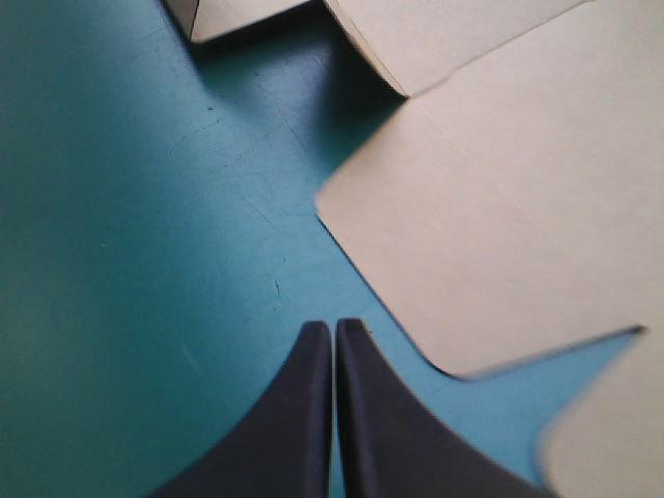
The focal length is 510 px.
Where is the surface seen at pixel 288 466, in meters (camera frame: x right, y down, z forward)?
(-0.005, 0.030, 0.064)

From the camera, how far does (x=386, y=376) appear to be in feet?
0.30

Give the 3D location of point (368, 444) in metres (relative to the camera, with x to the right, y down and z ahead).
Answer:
(0.006, 0.030, 0.070)

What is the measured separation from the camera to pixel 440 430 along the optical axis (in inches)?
2.92

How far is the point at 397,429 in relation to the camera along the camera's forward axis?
7.4 cm

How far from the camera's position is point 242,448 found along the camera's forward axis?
0.07 m

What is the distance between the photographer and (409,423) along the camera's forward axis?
7.5 cm

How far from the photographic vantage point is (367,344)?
10.2 centimetres

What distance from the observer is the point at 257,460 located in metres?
0.07

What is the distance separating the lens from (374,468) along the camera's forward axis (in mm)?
63

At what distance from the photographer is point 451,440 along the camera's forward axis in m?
0.07

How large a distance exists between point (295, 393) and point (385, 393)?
0.01 meters

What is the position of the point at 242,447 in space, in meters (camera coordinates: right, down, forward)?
(-0.011, 0.030, 0.069)

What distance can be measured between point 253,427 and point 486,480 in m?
0.03
